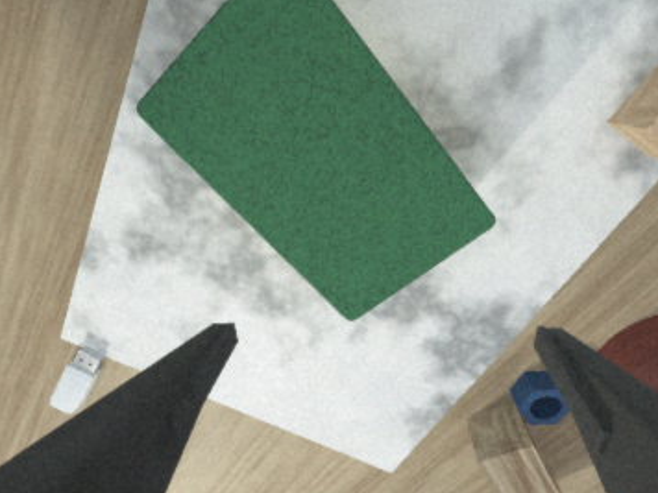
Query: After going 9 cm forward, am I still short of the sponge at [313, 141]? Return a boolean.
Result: False
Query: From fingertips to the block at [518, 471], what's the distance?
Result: 17.0 cm.
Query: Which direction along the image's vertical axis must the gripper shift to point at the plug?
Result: Down.
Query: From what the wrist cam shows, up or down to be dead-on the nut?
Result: Down.
